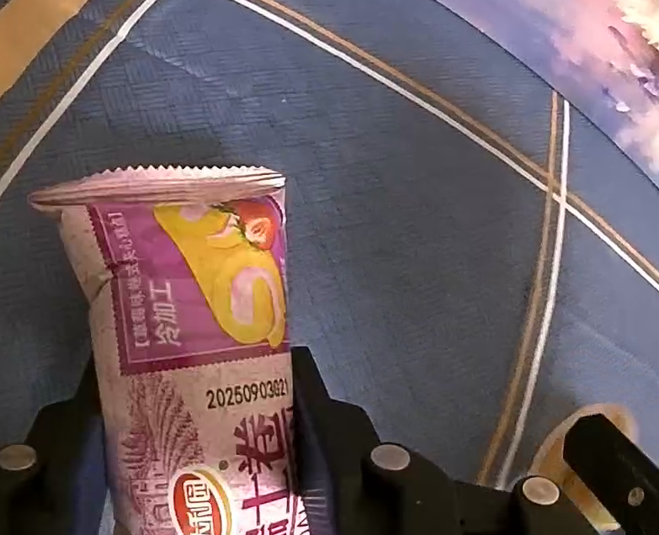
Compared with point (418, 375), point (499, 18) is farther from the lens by 6 cm.
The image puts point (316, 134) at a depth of 18 cm.
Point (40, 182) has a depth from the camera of 14 cm.
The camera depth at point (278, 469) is 10 cm.
